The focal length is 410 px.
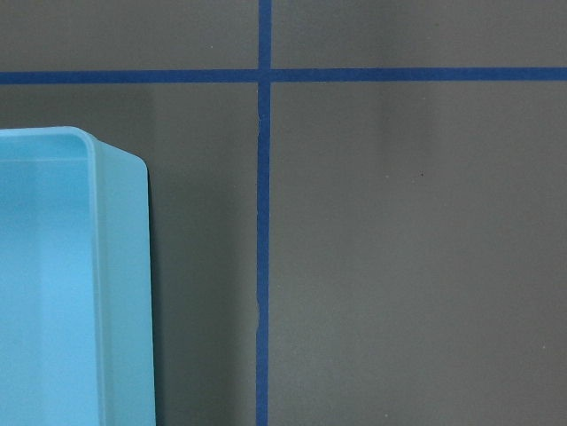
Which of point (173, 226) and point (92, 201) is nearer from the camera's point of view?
point (92, 201)

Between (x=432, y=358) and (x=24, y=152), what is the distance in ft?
1.201

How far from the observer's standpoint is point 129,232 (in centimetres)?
29.2

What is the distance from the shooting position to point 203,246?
34.2 centimetres

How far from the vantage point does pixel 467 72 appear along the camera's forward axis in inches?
12.85

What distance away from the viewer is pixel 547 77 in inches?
12.76

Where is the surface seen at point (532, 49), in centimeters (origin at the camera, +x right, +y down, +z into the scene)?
(19.7, -12.9, 32.3)

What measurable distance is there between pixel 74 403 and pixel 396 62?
393mm

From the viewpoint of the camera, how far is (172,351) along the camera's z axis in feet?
1.141

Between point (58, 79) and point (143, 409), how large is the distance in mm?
276

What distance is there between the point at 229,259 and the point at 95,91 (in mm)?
178

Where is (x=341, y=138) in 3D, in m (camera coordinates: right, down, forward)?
(0.047, -0.060, 0.333)

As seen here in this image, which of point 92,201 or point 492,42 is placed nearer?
point 92,201

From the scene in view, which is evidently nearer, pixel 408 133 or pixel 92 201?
pixel 92 201

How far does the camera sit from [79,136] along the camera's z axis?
0.234m

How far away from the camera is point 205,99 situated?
33.5cm

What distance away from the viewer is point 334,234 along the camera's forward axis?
338 mm

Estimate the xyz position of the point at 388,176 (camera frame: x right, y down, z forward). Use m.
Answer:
(0.085, -0.029, 0.333)

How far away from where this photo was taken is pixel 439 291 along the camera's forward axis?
1.105 feet

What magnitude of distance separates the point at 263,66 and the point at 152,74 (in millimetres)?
91

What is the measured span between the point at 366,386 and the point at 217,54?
30.1 cm
